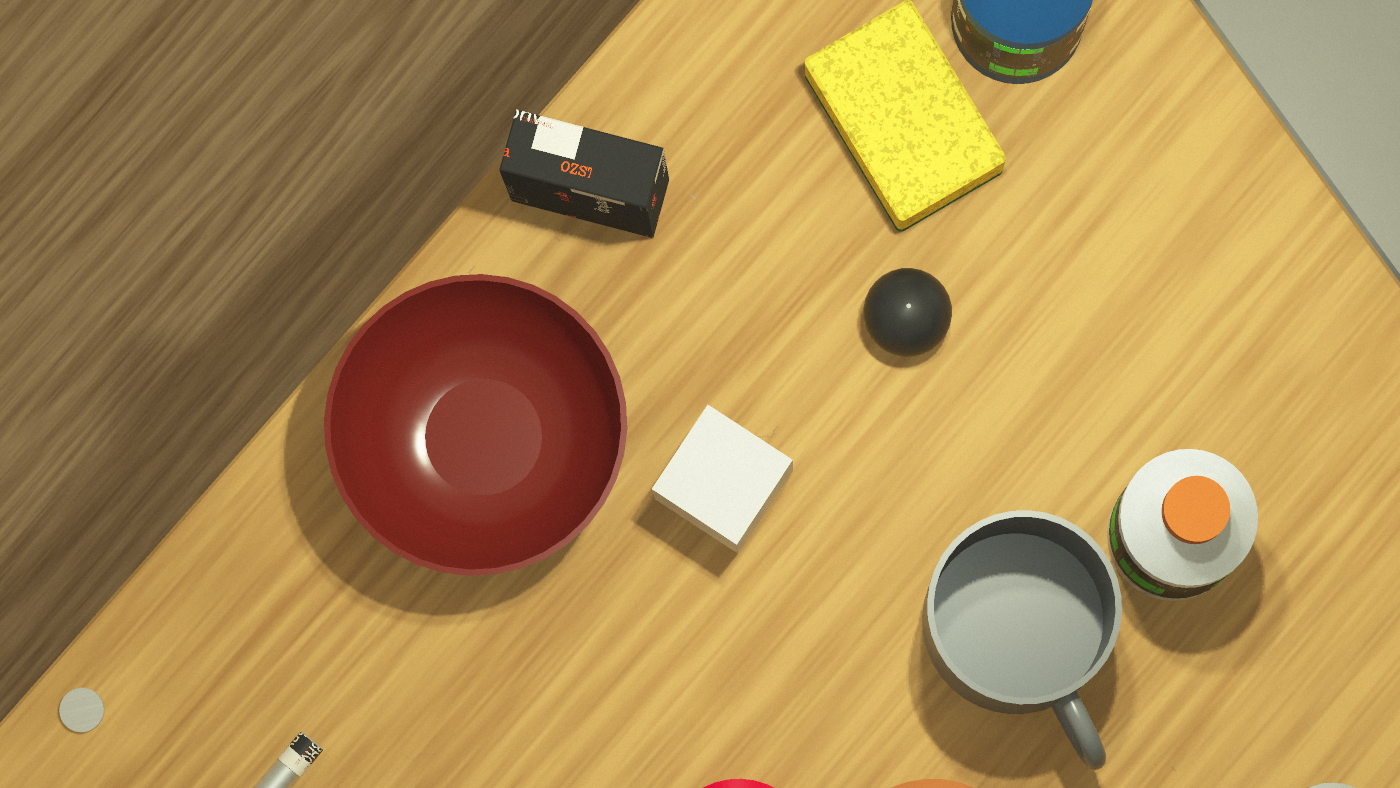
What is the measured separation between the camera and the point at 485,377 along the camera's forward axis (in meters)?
2.075

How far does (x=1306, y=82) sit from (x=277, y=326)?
105.2 cm

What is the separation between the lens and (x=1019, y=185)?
2.085 metres

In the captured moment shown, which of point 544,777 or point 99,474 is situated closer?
point 544,777

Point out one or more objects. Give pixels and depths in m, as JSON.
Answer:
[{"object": "sponge", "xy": [904, 115], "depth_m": 2.055}, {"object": "mug", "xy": [1025, 619], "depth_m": 2.054}]

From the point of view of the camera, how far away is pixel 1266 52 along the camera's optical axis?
2078 mm

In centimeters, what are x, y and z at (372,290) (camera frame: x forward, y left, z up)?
(294.6, 22.6, 7.1)

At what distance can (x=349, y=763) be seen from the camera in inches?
80.98

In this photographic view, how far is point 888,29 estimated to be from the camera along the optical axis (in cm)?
206.0

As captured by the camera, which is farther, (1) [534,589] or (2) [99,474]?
(2) [99,474]

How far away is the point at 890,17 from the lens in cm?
206.1

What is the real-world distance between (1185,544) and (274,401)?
111.6 cm

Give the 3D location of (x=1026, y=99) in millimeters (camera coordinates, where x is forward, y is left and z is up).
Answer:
(2090, -160, 144)

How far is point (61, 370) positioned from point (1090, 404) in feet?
3.531

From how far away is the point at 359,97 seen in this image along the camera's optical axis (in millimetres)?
2963

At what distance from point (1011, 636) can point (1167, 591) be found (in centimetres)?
8.5

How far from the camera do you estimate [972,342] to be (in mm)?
2076
